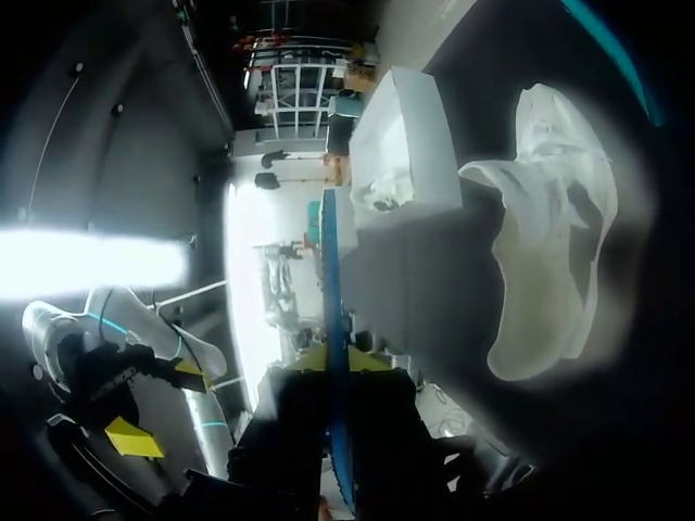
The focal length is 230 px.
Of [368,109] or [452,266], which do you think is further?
[368,109]

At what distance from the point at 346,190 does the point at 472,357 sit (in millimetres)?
951

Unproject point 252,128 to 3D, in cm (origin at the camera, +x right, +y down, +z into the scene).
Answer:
(-210.1, -322.4, 450.5)

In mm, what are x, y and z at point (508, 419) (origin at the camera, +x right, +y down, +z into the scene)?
(248, 230, 208)

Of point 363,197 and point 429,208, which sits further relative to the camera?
point 363,197

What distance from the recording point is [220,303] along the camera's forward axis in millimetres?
4415

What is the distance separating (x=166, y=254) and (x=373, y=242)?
360.9 centimetres

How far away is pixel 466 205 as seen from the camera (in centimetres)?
32.9

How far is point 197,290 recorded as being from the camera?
4037 millimetres

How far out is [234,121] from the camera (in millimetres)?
4187

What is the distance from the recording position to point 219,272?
436.6 cm

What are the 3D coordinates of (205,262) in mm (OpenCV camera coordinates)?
(-2863, -33, 4288)

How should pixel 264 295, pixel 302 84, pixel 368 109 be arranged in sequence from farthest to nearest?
1. pixel 302 84
2. pixel 264 295
3. pixel 368 109

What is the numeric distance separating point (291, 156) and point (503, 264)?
5018mm

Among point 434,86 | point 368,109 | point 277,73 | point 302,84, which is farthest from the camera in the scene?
point 302,84

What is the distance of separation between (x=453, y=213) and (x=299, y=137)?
5.051 metres

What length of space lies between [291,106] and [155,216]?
2.957 metres

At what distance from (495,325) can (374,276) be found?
58.7 centimetres

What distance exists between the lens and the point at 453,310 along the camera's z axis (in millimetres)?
382

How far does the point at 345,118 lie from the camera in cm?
135.3

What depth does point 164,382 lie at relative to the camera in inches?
90.96

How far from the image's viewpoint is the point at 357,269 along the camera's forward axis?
1089 mm

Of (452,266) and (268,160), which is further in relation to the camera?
(268,160)
